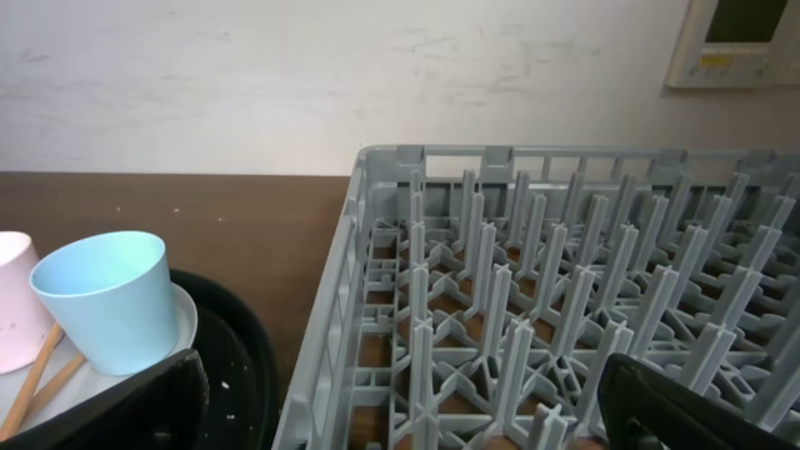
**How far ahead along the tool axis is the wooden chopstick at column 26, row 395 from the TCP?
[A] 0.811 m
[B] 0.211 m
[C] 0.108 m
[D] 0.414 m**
C

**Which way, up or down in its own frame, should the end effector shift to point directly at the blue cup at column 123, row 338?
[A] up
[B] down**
B

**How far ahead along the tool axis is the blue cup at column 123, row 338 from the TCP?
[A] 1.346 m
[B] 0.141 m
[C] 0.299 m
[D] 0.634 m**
B

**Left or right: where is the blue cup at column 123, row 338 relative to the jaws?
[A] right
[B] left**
B

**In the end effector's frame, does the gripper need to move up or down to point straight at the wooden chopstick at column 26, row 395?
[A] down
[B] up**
A

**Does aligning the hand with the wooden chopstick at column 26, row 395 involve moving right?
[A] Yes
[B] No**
B

